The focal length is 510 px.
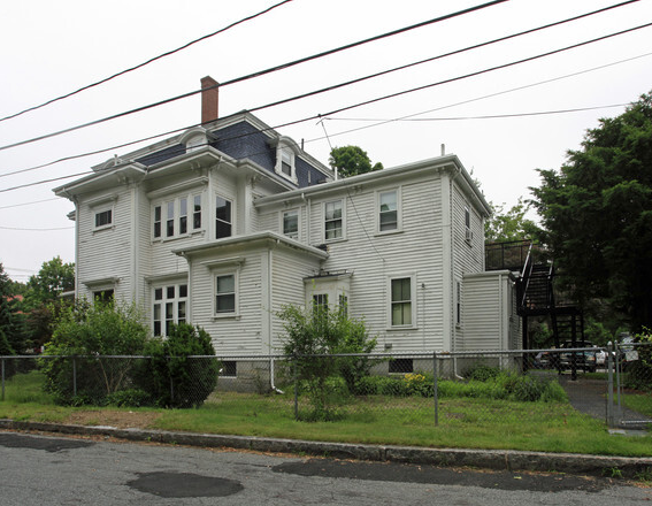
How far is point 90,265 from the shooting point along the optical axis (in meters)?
20.9

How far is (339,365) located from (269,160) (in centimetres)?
1431

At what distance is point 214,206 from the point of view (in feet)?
60.7

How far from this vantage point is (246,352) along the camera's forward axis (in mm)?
16092

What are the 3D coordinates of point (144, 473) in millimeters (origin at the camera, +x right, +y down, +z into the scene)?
(-2262, 2740, 6334)

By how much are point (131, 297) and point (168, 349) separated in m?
9.36

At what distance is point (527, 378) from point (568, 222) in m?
7.39

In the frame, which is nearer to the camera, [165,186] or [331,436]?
[331,436]

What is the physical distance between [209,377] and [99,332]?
10.2 ft

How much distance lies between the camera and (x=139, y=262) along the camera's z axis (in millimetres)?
19584

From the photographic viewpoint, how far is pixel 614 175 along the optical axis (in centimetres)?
1438

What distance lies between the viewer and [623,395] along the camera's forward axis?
1011 centimetres

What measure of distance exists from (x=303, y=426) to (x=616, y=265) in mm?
10495

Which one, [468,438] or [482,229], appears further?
[482,229]

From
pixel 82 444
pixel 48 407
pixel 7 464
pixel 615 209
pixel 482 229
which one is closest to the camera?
pixel 7 464

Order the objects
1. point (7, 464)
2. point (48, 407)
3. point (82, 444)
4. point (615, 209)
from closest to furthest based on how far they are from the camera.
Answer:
point (7, 464) < point (82, 444) < point (48, 407) < point (615, 209)

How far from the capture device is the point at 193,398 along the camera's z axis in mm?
10773

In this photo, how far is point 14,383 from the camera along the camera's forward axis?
13202mm

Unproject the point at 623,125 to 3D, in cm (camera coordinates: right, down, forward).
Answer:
(866, -370, 1509)

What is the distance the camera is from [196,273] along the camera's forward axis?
1753 centimetres

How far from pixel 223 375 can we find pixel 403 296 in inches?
246

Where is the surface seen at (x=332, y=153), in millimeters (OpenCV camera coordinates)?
(490, -7176, 36993)
